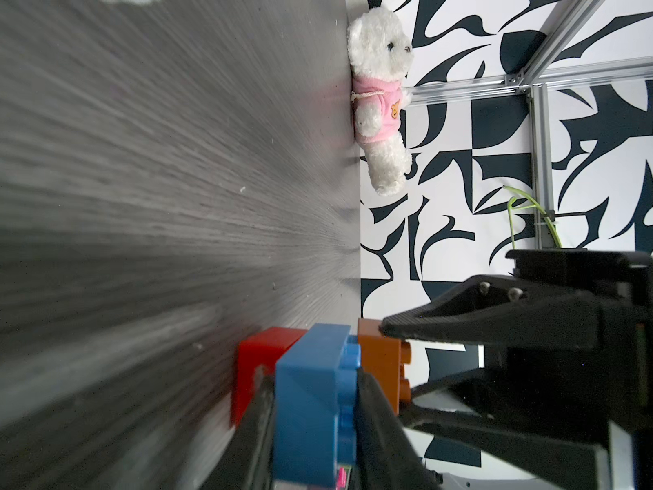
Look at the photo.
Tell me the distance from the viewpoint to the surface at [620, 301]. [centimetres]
approximately 11.0 cm
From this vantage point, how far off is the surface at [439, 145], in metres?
approximately 0.739 m
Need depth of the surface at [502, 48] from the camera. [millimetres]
approximately 603 mm
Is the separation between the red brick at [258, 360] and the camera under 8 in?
yes
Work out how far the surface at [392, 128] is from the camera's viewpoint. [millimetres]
approximately 539 mm
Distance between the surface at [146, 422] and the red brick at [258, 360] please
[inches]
approximately 1.7 in
